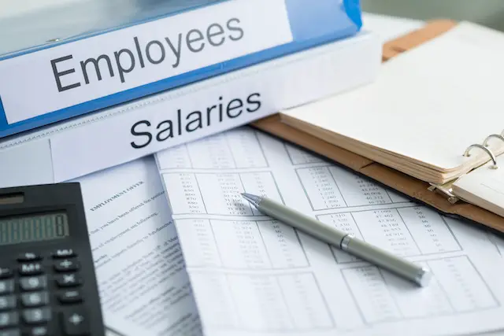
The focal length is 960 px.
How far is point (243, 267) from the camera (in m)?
0.58
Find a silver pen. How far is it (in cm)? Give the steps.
Pixel: (341, 240)
Opposite edges: (242, 194), (429, 281)
Apparent size = sqrt((429 - 242)^2 + (281 - 194)^2) = 206 px
Real size ≈ 12.7 cm
Distance from the camera = focal length * real size / apparent size = 960 * 12.7 / 206 = 59.2 cm
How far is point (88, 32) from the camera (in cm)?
62.0
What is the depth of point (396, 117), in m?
0.69
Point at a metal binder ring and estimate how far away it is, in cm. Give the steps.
Pixel: (483, 149)
Opposite edges: (468, 146), (496, 160)
Apparent size = sqrt((496 - 468)^2 + (160 - 146)^2) = 31 px
Real size ≈ 2.0 cm
Distance from the camera = focal length * real size / apparent size = 960 * 2.0 / 31 = 61.9 cm
